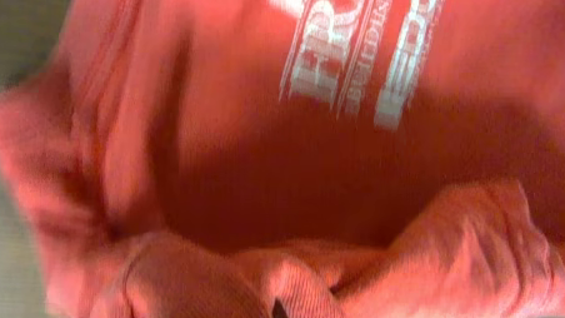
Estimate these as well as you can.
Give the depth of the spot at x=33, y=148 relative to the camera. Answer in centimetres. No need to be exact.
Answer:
16
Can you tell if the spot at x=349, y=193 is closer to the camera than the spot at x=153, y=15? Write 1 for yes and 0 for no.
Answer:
0
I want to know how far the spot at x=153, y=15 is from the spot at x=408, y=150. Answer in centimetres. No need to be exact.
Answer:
14
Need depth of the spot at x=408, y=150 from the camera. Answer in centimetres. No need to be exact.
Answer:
21
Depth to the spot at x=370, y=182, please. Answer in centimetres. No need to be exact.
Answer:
21
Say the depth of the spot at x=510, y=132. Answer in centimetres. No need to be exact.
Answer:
23
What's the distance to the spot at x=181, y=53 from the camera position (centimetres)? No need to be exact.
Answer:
17
